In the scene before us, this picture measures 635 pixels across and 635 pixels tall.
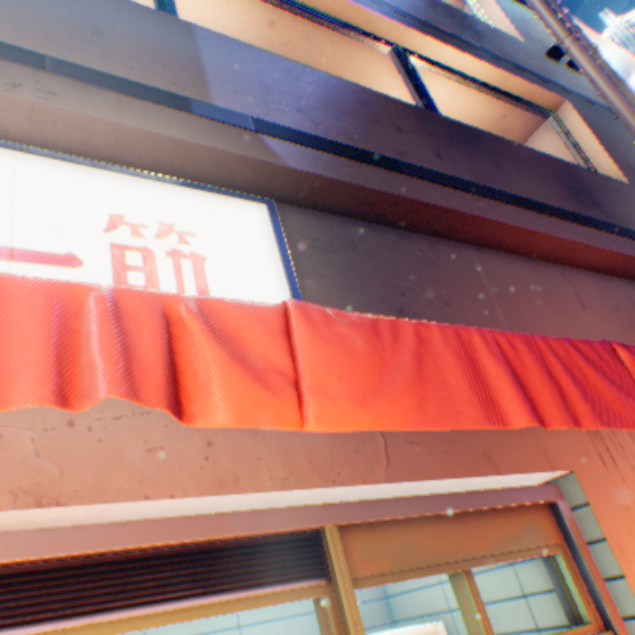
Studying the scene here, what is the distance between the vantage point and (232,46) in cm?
397

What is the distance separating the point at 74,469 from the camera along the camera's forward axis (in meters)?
1.59

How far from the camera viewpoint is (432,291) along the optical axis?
3891mm

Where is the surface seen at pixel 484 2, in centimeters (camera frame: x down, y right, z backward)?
(-494, 258, -923)

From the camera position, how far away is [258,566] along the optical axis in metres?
1.88

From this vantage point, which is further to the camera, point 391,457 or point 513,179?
point 513,179

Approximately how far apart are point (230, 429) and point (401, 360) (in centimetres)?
101

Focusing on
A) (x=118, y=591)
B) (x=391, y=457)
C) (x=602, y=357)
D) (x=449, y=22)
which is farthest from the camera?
(x=449, y=22)

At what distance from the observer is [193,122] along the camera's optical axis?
316cm

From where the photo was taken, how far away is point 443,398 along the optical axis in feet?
4.08

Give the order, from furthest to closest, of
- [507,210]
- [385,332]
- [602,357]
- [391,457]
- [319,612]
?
[507,210], [391,457], [319,612], [602,357], [385,332]

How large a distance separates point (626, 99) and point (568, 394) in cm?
762

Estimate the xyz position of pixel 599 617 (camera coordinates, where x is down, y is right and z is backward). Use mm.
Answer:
(1594, 1479, -2626)

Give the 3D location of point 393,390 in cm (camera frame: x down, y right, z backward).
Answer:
(17, 17, -116)

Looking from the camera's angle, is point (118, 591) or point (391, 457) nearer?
point (118, 591)

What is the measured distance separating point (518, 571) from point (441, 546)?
1087 millimetres

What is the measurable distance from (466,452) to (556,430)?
32.3 inches

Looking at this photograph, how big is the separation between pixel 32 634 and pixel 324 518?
3.89 feet

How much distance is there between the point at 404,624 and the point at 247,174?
11.8 feet

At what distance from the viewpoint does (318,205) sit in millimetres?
3723

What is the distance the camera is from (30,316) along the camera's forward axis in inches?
32.3

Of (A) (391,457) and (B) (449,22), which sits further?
(B) (449,22)

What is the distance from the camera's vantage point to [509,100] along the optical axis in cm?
733
